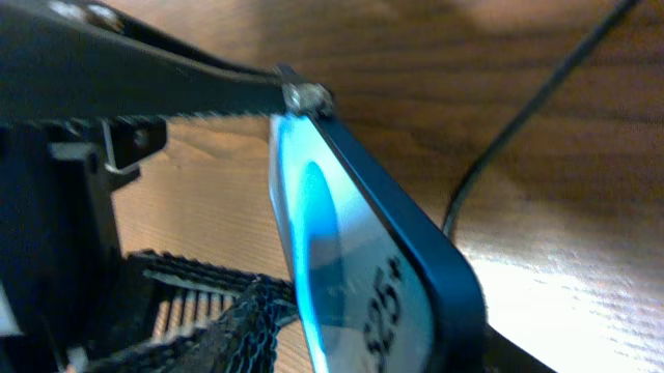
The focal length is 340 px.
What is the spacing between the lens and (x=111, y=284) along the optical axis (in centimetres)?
12.6

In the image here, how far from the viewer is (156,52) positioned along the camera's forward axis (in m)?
0.066

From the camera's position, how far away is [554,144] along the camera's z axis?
0.121 m

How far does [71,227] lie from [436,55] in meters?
0.155

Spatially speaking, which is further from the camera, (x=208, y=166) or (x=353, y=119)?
(x=208, y=166)

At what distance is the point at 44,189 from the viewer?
94mm

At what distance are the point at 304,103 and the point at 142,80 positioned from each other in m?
0.037

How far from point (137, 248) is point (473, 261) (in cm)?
35.3

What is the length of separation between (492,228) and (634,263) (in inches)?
1.72

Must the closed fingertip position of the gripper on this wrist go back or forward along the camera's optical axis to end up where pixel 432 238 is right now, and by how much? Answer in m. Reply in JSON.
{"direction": "back", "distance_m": 0.044}

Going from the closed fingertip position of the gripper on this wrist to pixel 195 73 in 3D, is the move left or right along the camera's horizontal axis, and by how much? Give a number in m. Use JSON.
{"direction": "left", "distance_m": 0.027}

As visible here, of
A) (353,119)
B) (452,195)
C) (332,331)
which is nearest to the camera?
(332,331)

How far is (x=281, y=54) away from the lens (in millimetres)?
211

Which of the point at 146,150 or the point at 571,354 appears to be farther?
the point at 146,150

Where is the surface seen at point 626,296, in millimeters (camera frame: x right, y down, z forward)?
(98, 37, 110)

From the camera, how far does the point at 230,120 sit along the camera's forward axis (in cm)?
24.8

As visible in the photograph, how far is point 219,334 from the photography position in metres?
0.068

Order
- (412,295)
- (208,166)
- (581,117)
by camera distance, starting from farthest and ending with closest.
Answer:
1. (208,166)
2. (581,117)
3. (412,295)

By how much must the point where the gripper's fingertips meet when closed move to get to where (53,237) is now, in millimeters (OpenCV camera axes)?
(-81, -19, 3)

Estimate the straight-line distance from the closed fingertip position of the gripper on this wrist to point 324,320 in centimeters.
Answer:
0.4

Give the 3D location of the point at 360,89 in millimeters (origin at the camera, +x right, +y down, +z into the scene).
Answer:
(16, -49, 174)

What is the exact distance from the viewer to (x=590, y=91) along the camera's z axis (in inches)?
4.49

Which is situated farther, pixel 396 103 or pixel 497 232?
pixel 396 103

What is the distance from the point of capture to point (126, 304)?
0.123m

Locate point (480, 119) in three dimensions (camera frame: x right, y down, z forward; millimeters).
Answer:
(62, -27, 137)

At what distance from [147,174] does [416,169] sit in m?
0.293
